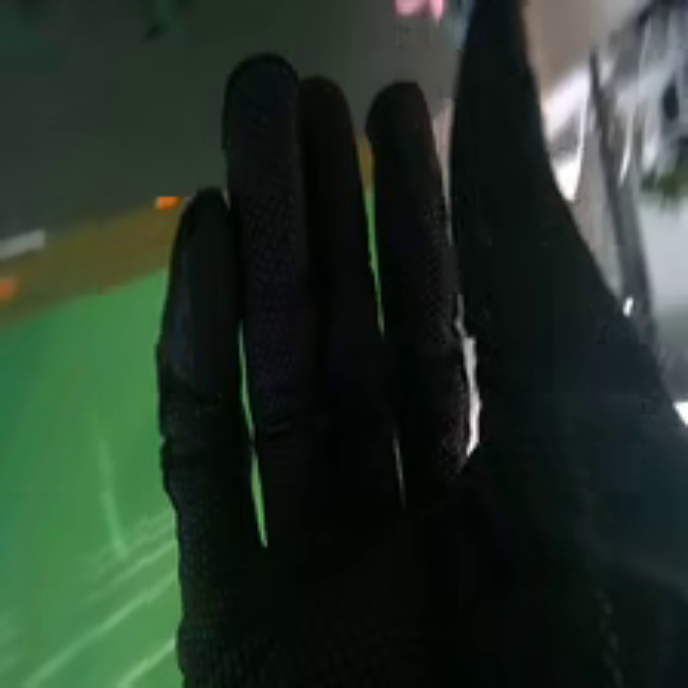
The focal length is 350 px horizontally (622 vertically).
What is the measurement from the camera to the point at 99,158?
0.234m

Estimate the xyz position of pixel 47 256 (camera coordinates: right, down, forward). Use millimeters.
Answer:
(-247, -40, 284)

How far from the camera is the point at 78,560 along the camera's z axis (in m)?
0.367

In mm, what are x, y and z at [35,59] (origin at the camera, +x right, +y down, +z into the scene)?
(-154, -78, 170)

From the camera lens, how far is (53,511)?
36.0cm

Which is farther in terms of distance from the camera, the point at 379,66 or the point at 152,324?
the point at 152,324

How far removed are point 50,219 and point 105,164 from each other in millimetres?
54

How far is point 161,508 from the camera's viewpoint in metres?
0.409

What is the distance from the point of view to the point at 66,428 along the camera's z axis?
369 mm

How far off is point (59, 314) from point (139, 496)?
137mm

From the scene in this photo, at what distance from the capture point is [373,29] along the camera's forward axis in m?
0.259

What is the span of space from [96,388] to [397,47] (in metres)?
0.374

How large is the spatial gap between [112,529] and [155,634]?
0.084 metres

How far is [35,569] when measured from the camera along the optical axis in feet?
1.148

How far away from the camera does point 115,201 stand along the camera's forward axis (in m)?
0.272

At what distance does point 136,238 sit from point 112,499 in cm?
17.8

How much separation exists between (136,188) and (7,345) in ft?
0.651

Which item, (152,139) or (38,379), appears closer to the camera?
(152,139)

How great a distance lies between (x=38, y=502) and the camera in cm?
35.4

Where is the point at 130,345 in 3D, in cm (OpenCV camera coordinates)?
(-25.3, 0.3, 40.2)

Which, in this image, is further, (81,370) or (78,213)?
(81,370)
